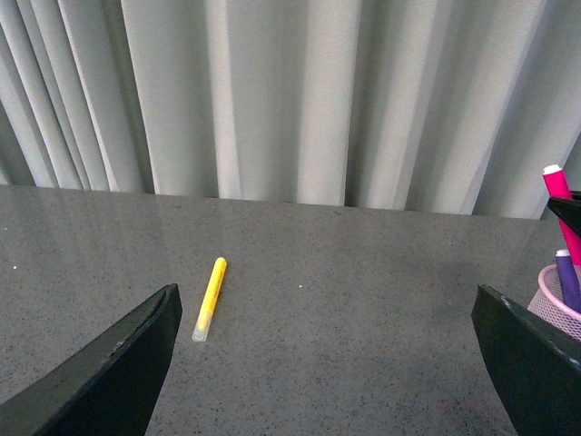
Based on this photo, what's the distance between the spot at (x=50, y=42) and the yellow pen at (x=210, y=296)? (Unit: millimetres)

433 mm.

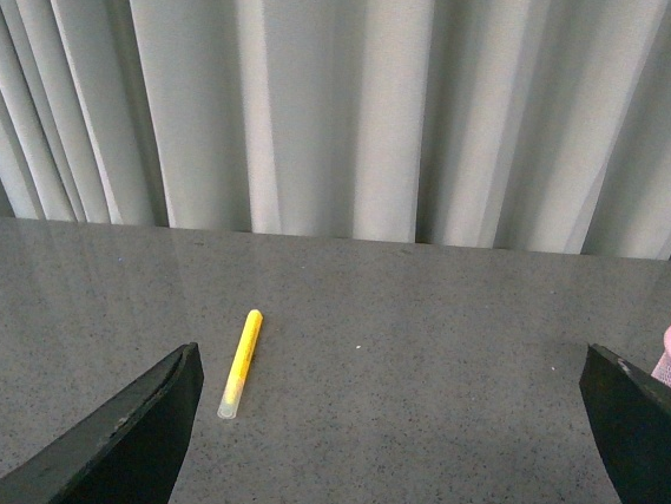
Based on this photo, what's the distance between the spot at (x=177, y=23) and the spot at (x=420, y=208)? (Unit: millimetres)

389 mm.

